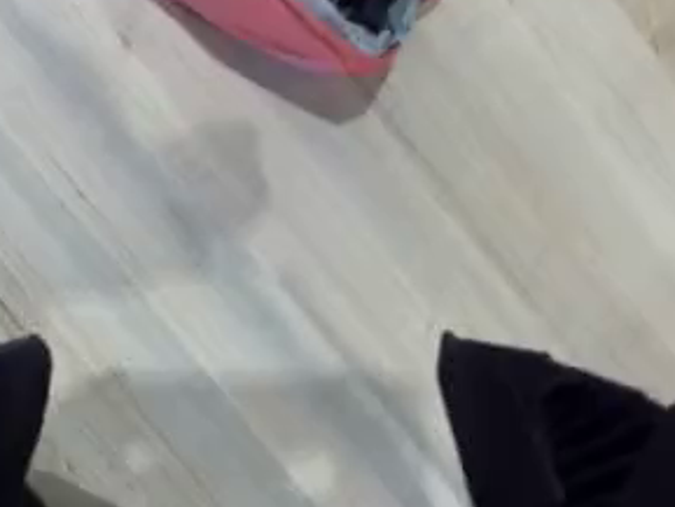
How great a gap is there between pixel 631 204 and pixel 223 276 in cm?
21.4

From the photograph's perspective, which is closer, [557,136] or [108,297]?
[108,297]

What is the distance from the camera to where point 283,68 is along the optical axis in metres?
0.421

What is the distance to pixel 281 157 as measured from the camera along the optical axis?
41.9cm

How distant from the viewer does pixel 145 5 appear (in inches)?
16.01

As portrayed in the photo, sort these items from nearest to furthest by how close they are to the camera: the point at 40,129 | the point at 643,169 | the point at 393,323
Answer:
1. the point at 40,129
2. the point at 393,323
3. the point at 643,169

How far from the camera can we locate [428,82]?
0.437m

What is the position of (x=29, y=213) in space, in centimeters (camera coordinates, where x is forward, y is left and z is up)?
(38.9, 14.5, 1.9)

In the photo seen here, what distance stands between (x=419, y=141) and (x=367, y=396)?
0.129 meters

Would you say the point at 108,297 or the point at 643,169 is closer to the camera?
the point at 108,297

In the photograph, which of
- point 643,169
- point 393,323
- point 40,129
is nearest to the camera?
point 40,129

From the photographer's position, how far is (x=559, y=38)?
0.455m

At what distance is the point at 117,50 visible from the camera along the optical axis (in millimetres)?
403

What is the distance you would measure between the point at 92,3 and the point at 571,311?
281 millimetres

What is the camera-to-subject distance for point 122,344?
0.396 metres

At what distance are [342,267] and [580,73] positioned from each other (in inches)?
6.24

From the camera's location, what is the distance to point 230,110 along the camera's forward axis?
41.4 centimetres

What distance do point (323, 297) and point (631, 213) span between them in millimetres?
167

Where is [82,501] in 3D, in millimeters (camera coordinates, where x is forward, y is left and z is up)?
(388, 120, -117)

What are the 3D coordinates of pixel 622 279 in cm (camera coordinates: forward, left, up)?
(45.7, -14.4, -1.4)

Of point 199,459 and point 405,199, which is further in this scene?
point 405,199

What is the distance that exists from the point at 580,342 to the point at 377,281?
111mm

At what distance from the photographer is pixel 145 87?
405 millimetres
